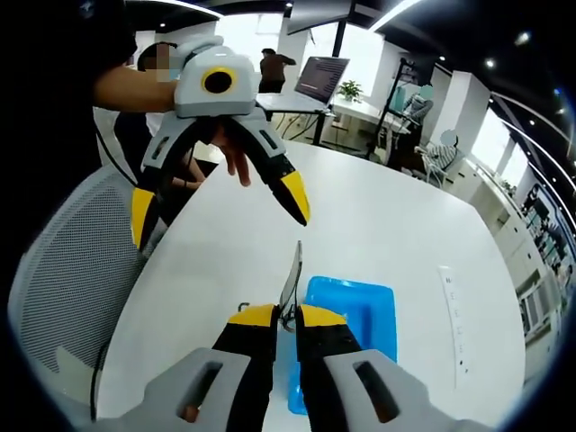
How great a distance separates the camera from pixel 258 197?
0.396m

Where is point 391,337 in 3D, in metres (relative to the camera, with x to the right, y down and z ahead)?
(0.127, 0.147, 0.177)

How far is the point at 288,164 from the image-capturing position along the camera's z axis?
0.572ft

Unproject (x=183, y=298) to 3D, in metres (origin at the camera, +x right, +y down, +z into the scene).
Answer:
(-0.148, 0.110, 0.219)

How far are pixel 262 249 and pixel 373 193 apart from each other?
35.3 centimetres

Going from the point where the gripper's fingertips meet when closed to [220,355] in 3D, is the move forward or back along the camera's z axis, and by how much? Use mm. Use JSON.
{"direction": "back", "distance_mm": 73}

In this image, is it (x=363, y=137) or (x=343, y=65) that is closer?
(x=343, y=65)

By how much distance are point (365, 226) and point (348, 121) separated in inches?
103.71

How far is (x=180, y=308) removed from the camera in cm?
20.8

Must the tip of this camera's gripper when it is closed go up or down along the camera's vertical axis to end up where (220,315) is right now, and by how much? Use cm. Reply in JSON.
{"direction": "down", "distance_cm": 6.4}

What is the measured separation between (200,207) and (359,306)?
336 millimetres

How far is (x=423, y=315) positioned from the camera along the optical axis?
0.247 metres

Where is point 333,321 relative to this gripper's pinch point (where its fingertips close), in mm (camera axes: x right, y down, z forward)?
(18, -11, -42)

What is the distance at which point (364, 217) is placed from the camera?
40.9 centimetres

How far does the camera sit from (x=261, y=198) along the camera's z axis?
396 millimetres

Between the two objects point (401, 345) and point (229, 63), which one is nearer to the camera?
point (229, 63)

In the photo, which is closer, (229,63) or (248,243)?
(229,63)

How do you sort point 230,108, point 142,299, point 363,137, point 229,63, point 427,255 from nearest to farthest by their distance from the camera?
point 229,63 → point 230,108 → point 142,299 → point 427,255 → point 363,137

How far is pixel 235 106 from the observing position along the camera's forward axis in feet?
0.492

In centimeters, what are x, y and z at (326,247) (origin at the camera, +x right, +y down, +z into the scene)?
(6.5, 5.0, 32.9)

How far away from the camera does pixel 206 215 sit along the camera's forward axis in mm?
336

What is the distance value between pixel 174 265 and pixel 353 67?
14.084 ft

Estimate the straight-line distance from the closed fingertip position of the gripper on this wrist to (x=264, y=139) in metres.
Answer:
0.150

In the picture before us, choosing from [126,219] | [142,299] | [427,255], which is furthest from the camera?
[427,255]

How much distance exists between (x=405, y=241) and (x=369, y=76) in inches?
162.32

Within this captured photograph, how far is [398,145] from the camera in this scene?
1879 mm

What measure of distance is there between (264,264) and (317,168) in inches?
13.68
